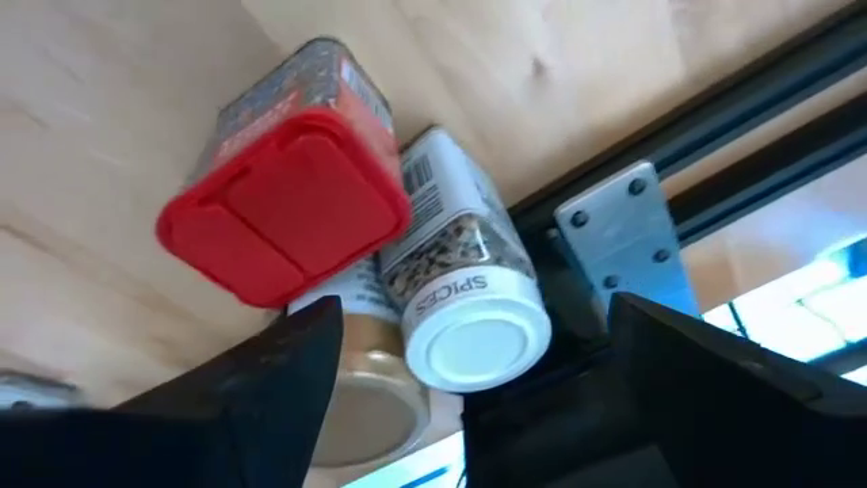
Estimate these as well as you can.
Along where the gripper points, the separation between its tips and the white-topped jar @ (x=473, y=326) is 16 millimetres.
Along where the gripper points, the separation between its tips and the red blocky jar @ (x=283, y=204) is 21 millimetres.
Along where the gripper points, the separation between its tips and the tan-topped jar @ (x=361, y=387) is 14 millimetres.
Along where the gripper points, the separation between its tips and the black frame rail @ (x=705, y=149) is 116 millimetres.
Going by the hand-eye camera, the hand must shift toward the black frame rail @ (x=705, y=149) up.
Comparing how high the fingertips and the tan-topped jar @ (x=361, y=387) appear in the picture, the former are higher.
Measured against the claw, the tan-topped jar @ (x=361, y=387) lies left.
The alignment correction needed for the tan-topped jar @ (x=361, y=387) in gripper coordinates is 32 millimetres to the left and 32 millimetres down.
